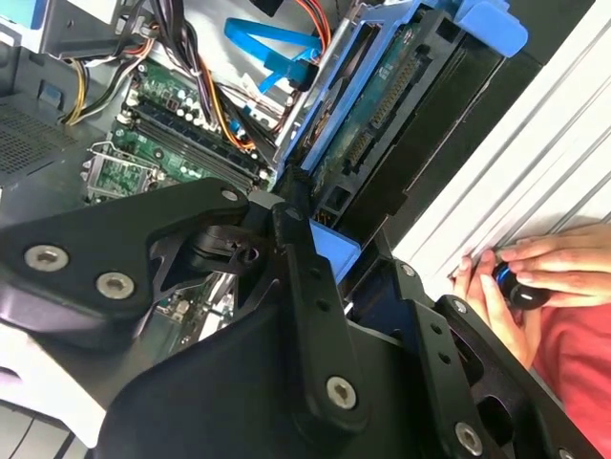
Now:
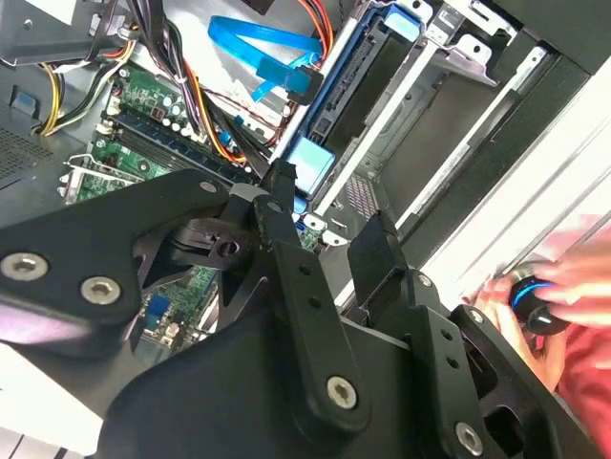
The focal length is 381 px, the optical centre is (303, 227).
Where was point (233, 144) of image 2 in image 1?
[241, 132]
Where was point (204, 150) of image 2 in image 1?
[215, 138]
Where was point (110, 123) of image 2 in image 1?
[128, 114]
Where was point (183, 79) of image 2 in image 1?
[198, 73]
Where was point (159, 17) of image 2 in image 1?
[180, 17]
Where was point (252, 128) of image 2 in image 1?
[258, 118]
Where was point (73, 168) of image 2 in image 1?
[95, 155]
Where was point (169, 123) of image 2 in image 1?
[183, 114]
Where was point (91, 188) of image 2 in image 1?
[109, 174]
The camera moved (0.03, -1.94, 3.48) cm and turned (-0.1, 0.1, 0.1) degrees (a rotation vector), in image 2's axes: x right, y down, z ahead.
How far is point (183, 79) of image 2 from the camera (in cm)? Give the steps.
In image 1: (198, 73)
Lens distortion: small
Without the rotation = (198, 73) rotated by (0.1, -0.1, -0.1) degrees = (197, 72)
Parallax in x = 197 - 183 = 14 px
Pixels from centre = 197 - 303 = -106 px
Depth = (focal length * move right - pixels from centre * move ahead) / parallax = (381 * 0.03 - (-106) * 3.48) / 14 = (11.43 - (-368.88)) / 14 = 380.31 / 14 = 27.2 cm
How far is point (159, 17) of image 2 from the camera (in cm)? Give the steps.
In image 1: (180, 17)
Lens distortion: small
Without the rotation = (180, 17) rotated by (0.1, -0.1, -0.1) degrees = (179, 16)
Parallax in x = 179 - 159 = 20 px
Pixels from centre = 179 - 303 = -124 px
Depth = (focal length * move right - pixels from centre * move ahead) / parallax = (381 * 0.03 - (-124) * 3.48) / 20 = (11.43 - (-431.52)) / 20 = 442.95 / 20 = 22.1 cm
